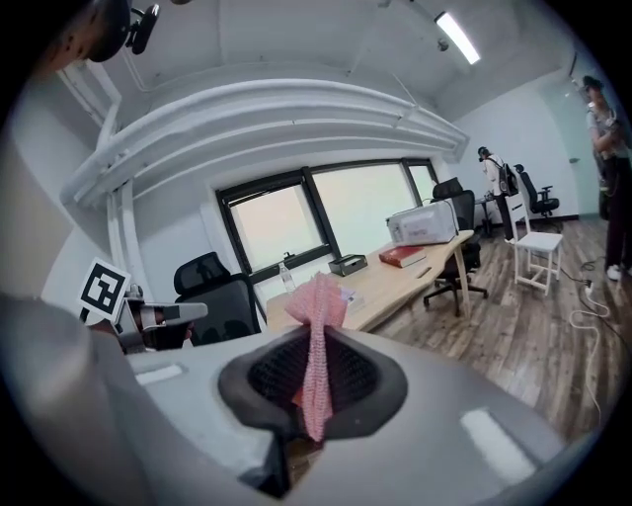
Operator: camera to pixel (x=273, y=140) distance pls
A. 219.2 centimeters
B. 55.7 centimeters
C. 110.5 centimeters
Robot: C
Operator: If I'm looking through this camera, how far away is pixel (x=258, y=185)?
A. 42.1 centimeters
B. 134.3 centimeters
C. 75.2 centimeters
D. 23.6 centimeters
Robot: B
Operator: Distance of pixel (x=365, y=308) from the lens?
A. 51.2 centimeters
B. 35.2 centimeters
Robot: A
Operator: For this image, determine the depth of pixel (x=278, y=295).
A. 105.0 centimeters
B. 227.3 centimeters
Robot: A
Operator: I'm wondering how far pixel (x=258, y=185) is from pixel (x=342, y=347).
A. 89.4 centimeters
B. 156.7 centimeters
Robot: B
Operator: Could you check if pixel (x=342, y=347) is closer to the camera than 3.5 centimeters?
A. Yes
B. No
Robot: B
